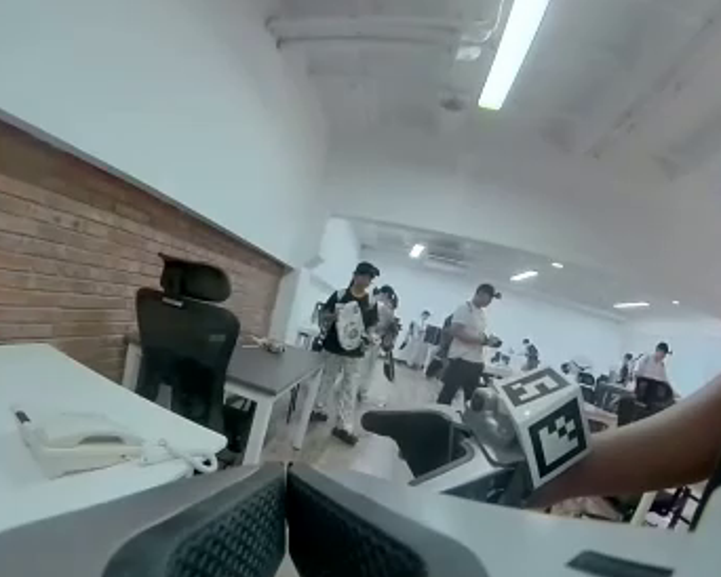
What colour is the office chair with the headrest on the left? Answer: The office chair is black.
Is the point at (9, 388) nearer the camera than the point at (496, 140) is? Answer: Yes
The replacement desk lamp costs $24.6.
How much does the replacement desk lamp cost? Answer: $24.6
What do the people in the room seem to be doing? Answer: Standing and working around an office
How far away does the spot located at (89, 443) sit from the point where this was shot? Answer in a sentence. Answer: Its depth is about 1.2 ft.
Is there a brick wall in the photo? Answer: Yes, on the left
